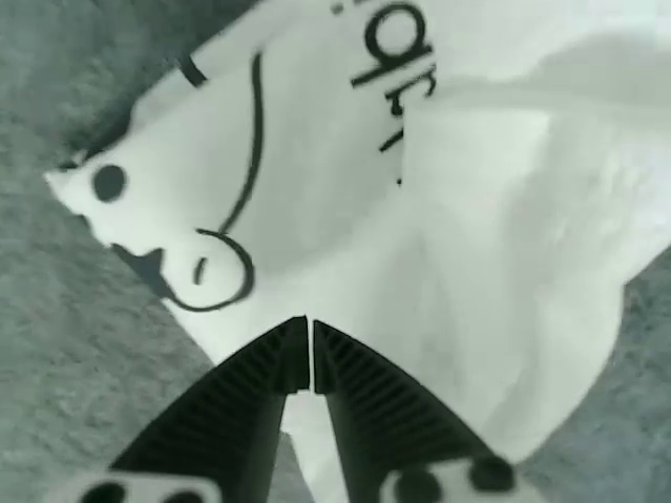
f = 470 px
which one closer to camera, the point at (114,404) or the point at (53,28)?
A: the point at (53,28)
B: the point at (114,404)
A
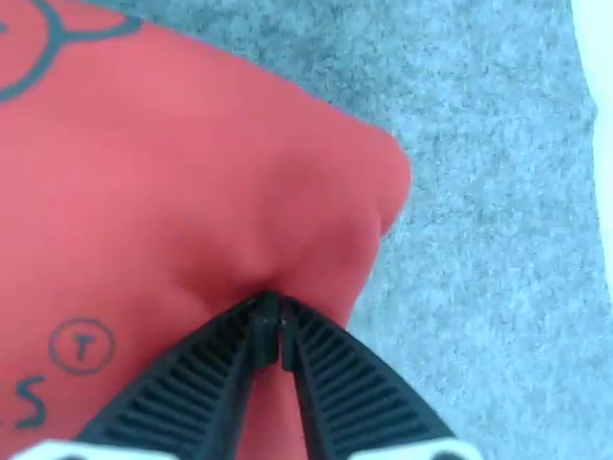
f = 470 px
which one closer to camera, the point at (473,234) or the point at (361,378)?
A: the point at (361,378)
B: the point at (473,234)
A
